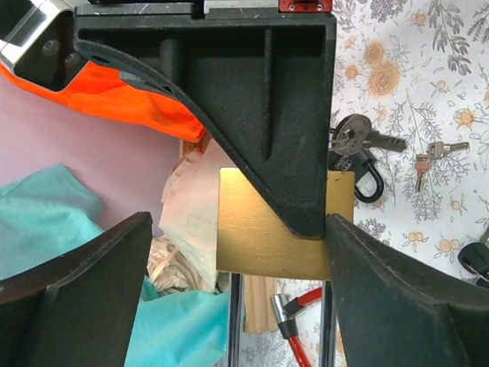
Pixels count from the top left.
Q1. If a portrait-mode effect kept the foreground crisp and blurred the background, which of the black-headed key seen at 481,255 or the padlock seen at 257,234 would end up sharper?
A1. The padlock.

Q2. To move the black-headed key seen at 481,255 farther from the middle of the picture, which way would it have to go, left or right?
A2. Right.

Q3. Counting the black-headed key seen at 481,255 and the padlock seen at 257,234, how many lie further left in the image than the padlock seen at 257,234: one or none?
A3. None.

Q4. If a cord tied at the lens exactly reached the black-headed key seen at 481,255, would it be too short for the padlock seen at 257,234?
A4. No.

